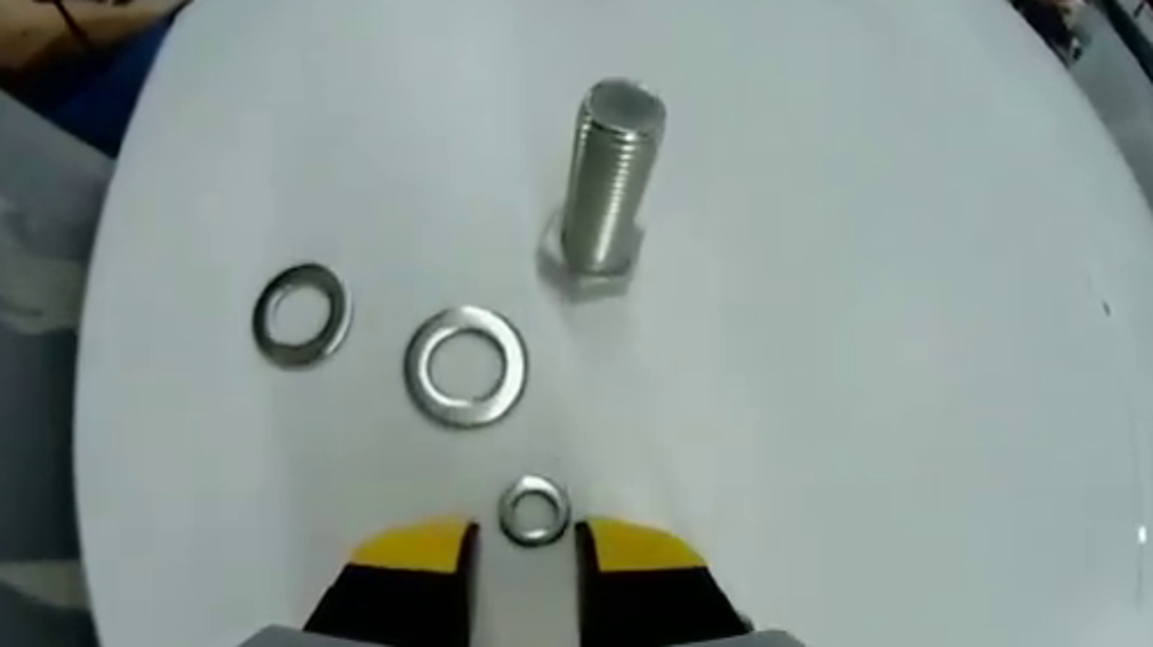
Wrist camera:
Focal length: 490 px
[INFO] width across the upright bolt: 18 millimeters
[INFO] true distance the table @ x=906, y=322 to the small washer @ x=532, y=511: 154 millimeters
